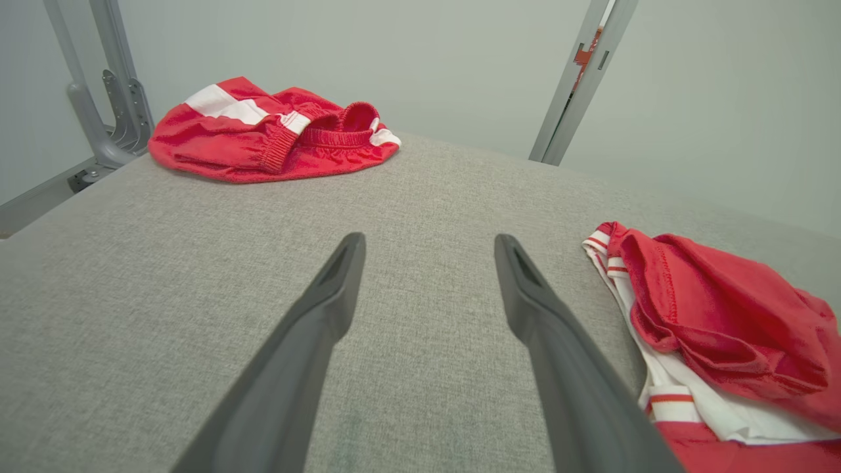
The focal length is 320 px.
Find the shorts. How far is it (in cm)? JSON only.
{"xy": [276, 138], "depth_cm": 28.2}
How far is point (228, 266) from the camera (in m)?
0.207
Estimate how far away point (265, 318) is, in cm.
18.3
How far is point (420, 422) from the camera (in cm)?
15.8
